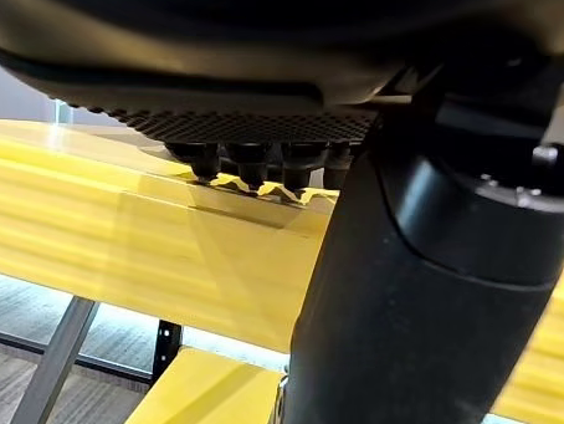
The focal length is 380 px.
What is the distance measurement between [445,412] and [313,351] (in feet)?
0.08

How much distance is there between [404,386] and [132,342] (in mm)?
1220

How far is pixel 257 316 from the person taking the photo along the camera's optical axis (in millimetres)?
124

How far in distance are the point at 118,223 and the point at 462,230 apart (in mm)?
108

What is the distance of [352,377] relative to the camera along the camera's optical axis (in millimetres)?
71

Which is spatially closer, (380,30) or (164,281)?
(380,30)

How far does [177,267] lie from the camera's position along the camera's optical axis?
124 millimetres

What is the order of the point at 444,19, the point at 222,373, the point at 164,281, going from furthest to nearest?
the point at 222,373, the point at 164,281, the point at 444,19

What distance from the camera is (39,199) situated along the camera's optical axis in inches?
5.23

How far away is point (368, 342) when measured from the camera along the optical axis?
67 mm

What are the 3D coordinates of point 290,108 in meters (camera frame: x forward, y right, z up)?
(0.068, 0.001, 0.019)

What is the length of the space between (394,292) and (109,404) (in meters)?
1.11

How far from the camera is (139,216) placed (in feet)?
0.41

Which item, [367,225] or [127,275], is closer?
[367,225]

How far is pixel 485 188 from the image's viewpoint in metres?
0.05

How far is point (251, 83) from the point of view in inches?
2.38

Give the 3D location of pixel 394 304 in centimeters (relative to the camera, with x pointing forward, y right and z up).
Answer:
(6.3, 1.9, -1.5)

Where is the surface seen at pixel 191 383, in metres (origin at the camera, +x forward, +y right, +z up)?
(0.721, -0.173, -0.330)

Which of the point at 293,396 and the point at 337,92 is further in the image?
the point at 293,396

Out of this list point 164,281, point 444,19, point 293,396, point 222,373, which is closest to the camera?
point 444,19

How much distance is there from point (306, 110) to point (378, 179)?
0.060 ft

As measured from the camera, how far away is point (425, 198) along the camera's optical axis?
0.06 m
